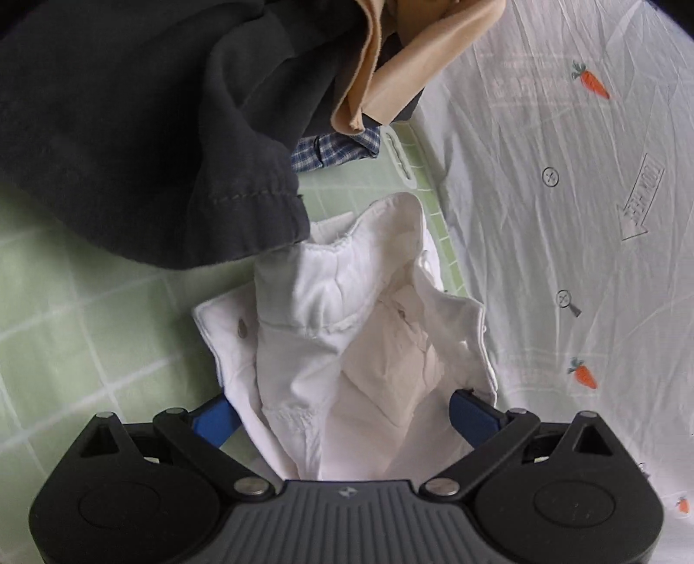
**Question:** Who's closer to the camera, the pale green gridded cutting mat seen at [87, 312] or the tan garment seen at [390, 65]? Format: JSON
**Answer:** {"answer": "pale green gridded cutting mat"}

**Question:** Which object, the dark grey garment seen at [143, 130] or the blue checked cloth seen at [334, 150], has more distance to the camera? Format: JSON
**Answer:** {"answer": "blue checked cloth"}

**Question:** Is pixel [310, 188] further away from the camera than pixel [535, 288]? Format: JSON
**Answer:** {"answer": false}

